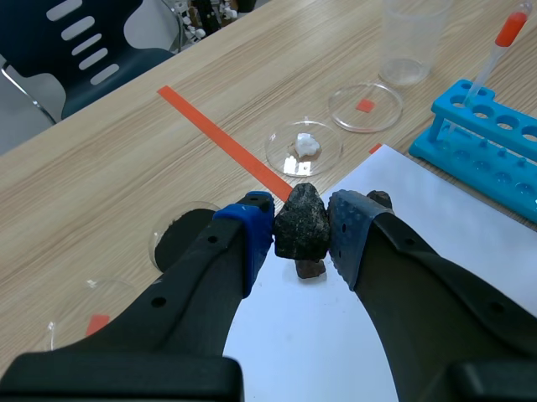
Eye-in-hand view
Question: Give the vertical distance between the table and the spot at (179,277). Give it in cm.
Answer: 22.1 cm

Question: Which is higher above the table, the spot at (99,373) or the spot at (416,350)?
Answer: the spot at (99,373)

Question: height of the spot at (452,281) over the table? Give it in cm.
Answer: 21.5 cm

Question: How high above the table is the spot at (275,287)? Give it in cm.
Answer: 0.0 cm

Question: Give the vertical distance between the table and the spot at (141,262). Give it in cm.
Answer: 0.0 cm

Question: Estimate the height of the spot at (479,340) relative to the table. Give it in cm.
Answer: 21.8 cm

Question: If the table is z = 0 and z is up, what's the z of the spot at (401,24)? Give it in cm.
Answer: 7.6 cm

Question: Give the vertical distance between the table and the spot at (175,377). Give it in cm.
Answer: 24.0 cm

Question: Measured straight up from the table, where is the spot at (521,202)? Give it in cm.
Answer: 2.0 cm

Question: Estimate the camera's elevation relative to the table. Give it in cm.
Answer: 29.6 cm

